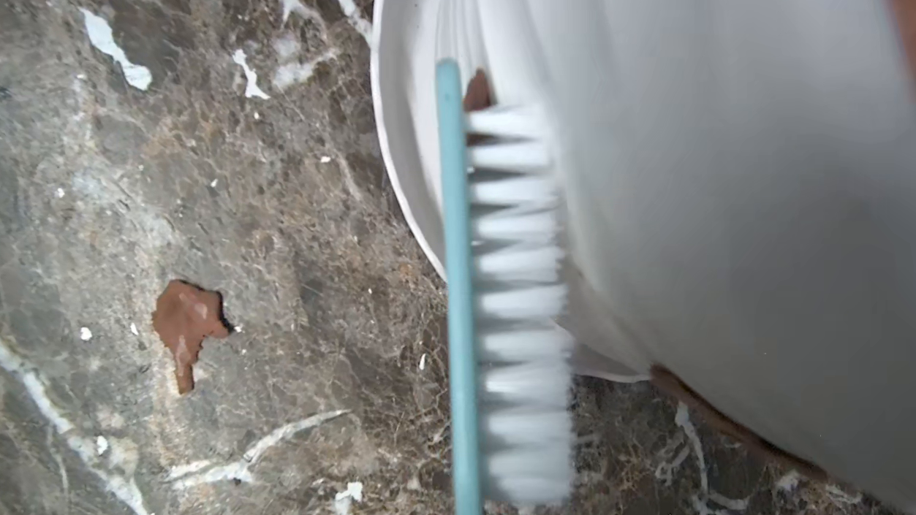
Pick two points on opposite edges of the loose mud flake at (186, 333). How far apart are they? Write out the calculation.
Physical size ≈ 2.5 cm
Endpoints: (163, 343), (226, 318)
Apparent size = √((226 − 163)² + (343 − 318)²) = 68 px
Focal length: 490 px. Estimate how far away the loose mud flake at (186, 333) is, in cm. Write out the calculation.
Distance from the camera = focal length × physical size ÷ apparent size = 490 × 2.5 ÷ 68 = 18.0 cm
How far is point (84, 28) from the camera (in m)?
0.175
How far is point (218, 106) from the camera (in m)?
0.185
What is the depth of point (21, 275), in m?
0.178
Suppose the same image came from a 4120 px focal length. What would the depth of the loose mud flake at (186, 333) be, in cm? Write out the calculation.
Distance from the camera = focal length × physical size ÷ apparent size = 4120 × 2.5 ÷ 68 = 151.5 cm
